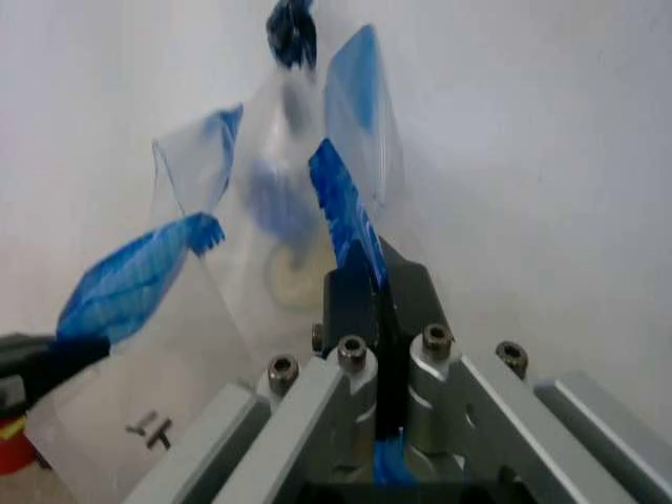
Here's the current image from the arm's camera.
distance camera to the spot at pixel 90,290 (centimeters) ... 17.6
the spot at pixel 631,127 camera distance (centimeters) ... 33.3
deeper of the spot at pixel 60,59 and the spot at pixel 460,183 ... spot at pixel 60,59
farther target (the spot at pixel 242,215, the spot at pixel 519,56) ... spot at pixel 242,215
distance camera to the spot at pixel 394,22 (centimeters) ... 36.6
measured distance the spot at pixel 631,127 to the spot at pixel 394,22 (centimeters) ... 25.0
